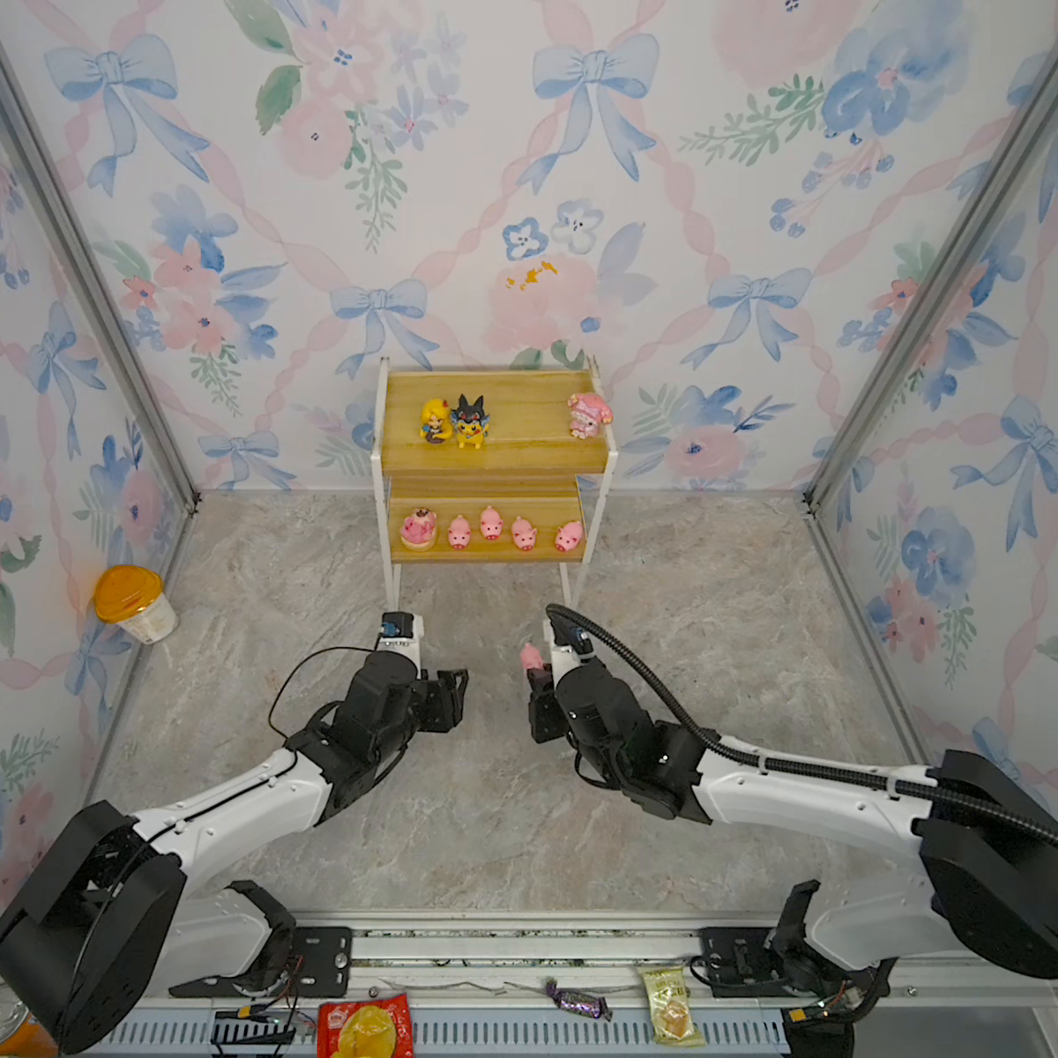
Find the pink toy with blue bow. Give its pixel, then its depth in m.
(589, 412), 0.788 m
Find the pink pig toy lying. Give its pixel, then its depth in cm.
(524, 536), 93.0 cm
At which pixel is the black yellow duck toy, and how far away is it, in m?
(471, 421), 0.779 m
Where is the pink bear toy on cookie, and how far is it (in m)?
(419, 529), 0.927 m
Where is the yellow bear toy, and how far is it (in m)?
(437, 421), 0.802 m
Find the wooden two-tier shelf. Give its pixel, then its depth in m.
(504, 466), 0.803 m
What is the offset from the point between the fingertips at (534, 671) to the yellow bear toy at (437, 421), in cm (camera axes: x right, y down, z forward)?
-12.3, -31.2, -4.5
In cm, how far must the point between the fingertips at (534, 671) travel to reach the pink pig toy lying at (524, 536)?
19.5
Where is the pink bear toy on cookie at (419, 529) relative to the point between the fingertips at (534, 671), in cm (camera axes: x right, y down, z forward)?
-15.4, -18.7, 8.0
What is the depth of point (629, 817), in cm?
86.9
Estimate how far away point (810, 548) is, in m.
1.159
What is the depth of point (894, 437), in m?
1.066
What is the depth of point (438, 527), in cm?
95.8
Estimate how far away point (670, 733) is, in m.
0.643
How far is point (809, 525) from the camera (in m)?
1.220
